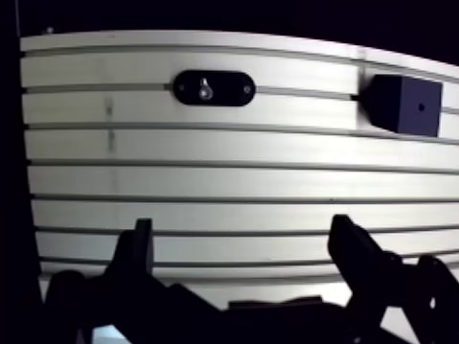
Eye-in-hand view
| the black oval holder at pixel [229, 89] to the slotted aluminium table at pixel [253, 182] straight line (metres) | 0.131 |
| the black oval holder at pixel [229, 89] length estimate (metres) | 0.108 |
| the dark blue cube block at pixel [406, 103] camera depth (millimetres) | 392 |
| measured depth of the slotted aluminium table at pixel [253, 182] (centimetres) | 49.6 |
